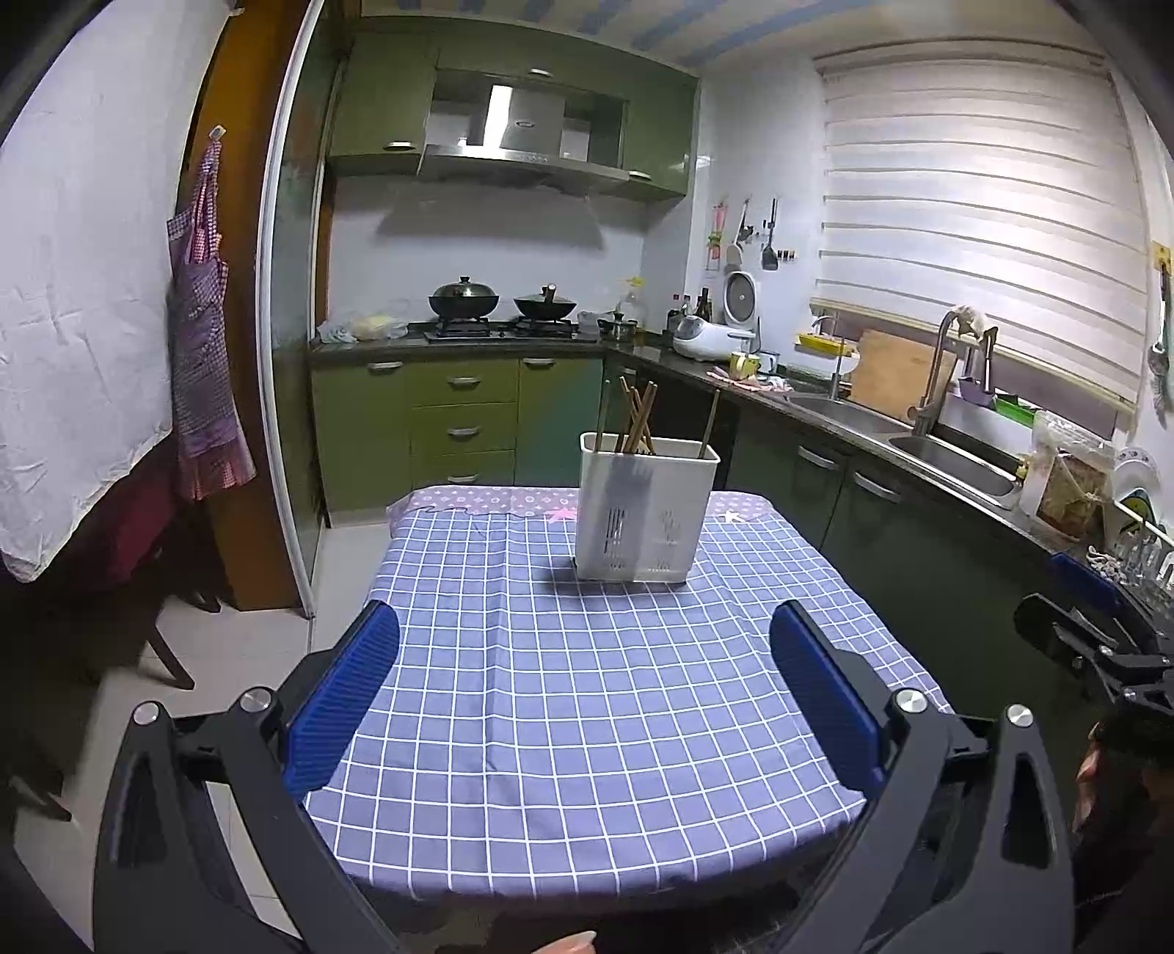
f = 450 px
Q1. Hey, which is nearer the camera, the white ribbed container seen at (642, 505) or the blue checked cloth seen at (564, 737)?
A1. blue checked cloth

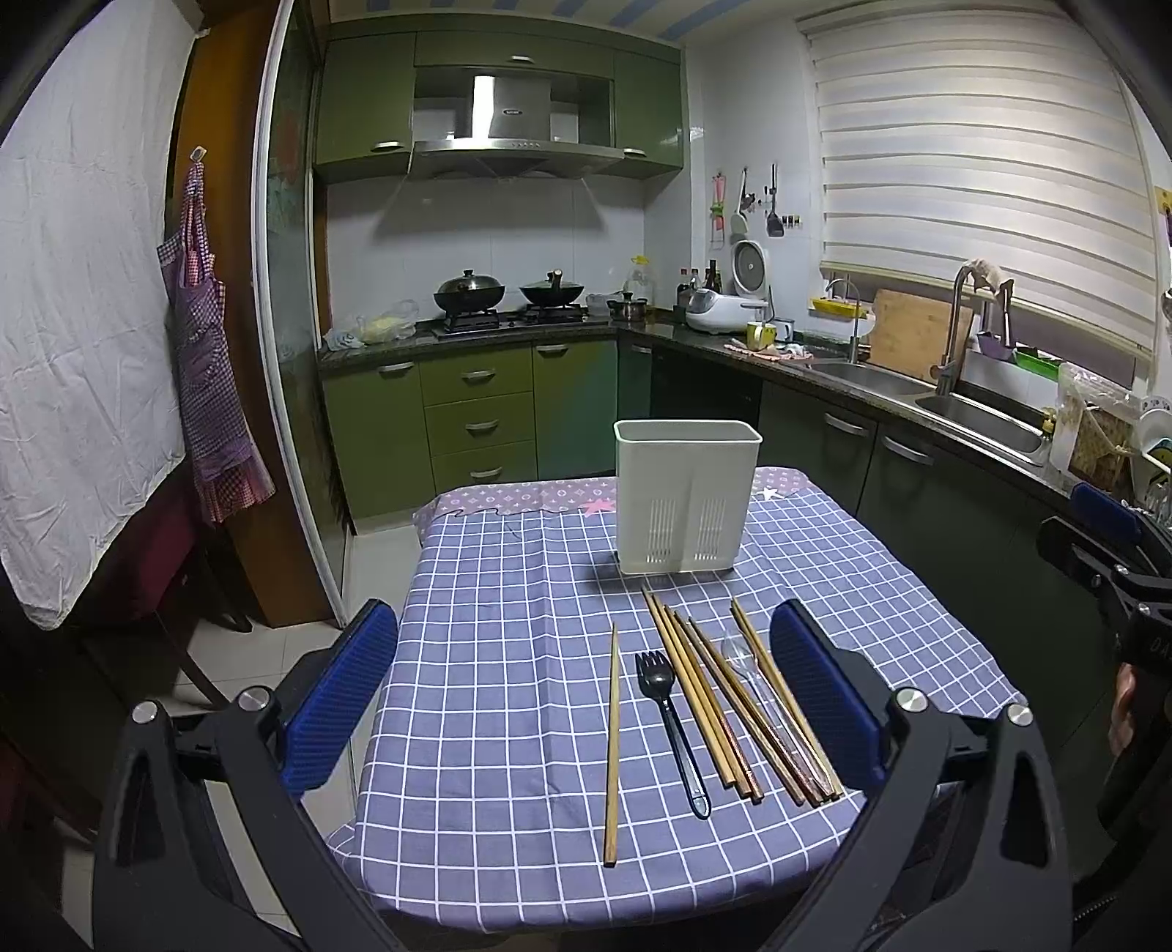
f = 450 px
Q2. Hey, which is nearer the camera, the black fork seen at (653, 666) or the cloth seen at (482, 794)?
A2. cloth

